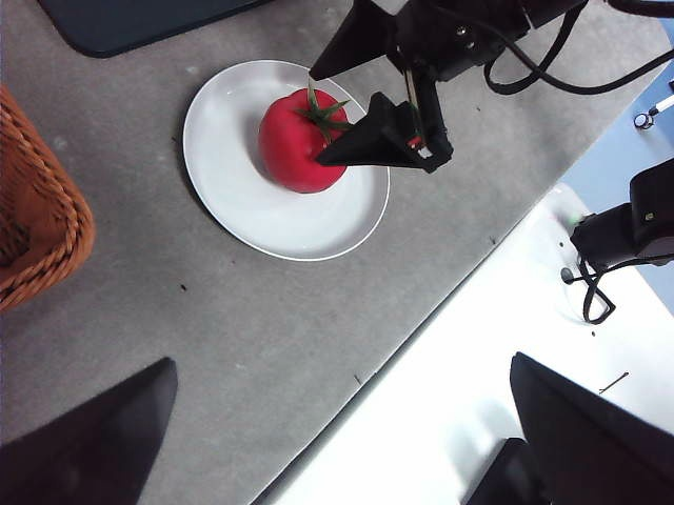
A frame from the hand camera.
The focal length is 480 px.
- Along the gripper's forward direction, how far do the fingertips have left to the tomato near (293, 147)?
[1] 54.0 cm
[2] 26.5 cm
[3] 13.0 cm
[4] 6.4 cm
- 2
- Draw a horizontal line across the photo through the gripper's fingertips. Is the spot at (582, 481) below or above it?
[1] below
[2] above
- 1
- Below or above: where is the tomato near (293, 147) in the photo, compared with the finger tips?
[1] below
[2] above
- 2
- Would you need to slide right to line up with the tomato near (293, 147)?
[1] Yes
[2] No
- 2
